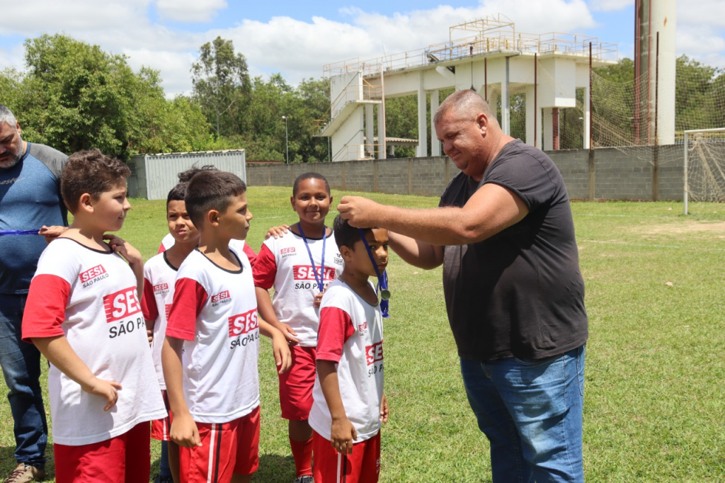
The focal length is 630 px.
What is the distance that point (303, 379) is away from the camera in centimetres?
390

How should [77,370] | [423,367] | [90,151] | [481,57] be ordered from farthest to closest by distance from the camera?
[481,57] > [423,367] > [90,151] > [77,370]

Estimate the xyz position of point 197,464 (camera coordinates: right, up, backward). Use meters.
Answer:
(-0.77, -1.03, -2.90)

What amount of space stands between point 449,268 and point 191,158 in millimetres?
34455

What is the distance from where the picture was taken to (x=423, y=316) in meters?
8.20

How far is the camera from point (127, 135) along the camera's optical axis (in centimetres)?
3738

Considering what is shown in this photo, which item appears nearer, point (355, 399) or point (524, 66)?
point (355, 399)

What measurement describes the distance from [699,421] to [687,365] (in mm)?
1343

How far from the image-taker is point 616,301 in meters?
8.63

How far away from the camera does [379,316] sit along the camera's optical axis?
10.3ft

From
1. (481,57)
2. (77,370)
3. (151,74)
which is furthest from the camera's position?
(151,74)

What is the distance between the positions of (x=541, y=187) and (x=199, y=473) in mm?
2021

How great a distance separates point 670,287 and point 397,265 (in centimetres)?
514

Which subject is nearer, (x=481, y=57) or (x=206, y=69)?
(x=481, y=57)

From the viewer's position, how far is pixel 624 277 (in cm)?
1034

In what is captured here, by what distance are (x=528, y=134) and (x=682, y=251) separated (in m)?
24.5

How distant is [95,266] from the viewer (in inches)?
111

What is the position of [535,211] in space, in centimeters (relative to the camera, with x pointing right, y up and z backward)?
(77, 13, -277)

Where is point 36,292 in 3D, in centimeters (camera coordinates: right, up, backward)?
(-137, -22, -262)

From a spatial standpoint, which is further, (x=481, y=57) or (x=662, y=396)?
(x=481, y=57)

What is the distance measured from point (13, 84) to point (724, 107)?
131 ft

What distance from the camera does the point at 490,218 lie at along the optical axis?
2.59 meters

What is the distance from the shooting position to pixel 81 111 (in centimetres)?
3572
